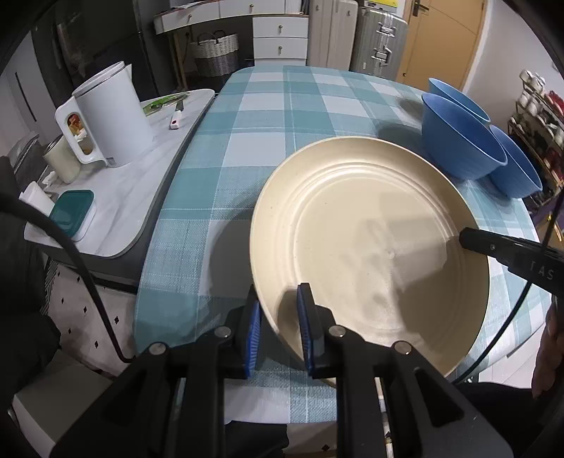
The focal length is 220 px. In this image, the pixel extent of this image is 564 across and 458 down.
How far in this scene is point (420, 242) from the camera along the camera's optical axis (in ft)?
0.540

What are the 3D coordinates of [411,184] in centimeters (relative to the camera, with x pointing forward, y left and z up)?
(17.9, -12.9, 4.8)

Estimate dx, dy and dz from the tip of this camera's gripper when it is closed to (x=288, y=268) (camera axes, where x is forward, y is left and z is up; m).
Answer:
(0.006, -0.005, 0.012)

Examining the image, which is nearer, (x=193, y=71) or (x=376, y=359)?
(x=376, y=359)

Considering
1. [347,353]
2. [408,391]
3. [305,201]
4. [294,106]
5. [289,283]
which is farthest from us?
[294,106]

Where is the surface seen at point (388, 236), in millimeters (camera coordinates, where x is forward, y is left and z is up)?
(169, -93, -2)

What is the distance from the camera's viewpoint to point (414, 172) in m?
0.174

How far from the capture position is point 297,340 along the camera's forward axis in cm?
10.7

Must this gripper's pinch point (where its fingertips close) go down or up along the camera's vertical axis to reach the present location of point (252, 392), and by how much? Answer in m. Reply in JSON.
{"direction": "down", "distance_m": 0.086}

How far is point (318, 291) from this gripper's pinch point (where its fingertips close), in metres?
0.027

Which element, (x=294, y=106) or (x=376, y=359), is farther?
(x=294, y=106)

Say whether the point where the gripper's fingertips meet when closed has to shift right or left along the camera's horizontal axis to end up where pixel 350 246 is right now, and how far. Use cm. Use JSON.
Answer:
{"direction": "right", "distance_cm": 5.4}

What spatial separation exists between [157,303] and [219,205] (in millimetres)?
115

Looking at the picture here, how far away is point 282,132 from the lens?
11.17 inches

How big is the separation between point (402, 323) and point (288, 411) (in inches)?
4.34

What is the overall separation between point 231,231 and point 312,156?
10.1cm

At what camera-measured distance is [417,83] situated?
1451 millimetres

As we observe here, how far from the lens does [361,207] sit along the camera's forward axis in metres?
0.173

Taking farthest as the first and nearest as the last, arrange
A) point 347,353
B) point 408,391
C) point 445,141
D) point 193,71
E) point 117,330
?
1. point 193,71
2. point 117,330
3. point 445,141
4. point 347,353
5. point 408,391

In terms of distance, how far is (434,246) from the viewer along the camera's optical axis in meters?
0.161

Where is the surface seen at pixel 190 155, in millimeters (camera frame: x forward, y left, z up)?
(259, 120, 105)

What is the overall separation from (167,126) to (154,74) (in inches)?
49.16

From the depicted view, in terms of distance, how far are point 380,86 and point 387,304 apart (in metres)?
0.546

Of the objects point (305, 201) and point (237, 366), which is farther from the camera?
point (305, 201)

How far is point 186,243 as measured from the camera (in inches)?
7.62

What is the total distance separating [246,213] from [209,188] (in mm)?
56

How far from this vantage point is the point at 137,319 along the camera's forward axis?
0.154m
